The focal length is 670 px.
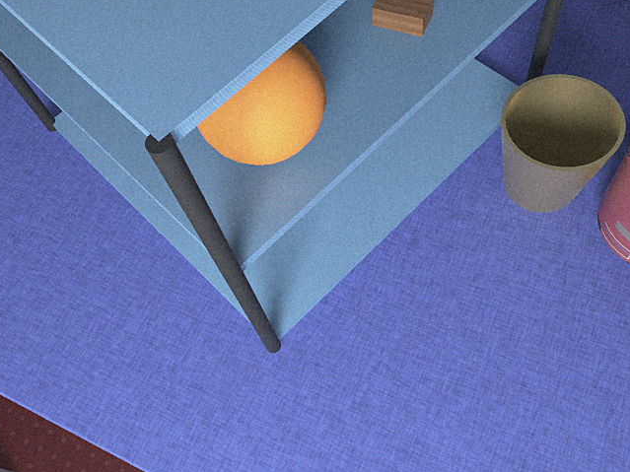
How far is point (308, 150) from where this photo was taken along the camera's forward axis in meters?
0.41

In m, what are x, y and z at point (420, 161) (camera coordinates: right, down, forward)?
(0.085, -0.061, 0.544)

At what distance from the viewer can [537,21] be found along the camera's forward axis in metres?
0.60

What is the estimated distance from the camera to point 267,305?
0.50 meters

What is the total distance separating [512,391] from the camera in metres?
0.46

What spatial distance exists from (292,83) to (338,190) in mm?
198

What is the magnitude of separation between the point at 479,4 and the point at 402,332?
0.761ft

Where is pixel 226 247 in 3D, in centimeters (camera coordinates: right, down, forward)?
(-4.5, 0.6, 33.9)

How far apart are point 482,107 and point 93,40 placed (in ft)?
1.19

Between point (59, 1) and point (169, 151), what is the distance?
104 mm

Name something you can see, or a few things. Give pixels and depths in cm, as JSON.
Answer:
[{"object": "cup", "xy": [556, 138], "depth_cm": 52.4}, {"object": "block", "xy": [402, 11], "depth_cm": 42.4}]

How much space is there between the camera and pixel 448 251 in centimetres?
51.5

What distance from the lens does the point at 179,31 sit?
283mm

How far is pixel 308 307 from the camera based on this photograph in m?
0.50

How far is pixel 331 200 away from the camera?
0.54m

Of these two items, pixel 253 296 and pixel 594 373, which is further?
pixel 594 373
